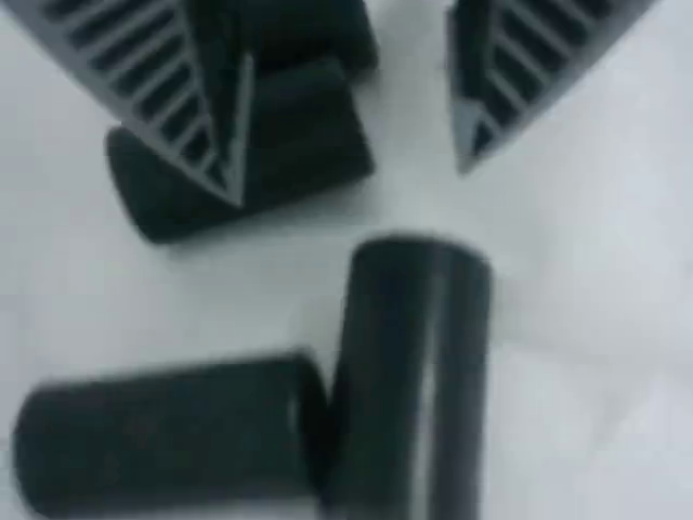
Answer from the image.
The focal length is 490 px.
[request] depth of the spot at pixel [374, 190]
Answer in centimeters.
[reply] Somewhere near 14.5 centimeters.
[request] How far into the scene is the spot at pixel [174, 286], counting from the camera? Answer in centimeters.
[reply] 15.2 centimeters, roughly.
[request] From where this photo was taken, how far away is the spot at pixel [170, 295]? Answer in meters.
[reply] The camera is 0.153 meters from the spot at pixel [170, 295].
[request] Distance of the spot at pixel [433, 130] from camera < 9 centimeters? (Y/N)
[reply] N.
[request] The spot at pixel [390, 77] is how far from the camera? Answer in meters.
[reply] Its depth is about 0.135 meters.
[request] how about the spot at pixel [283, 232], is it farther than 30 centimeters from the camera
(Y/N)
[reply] N.
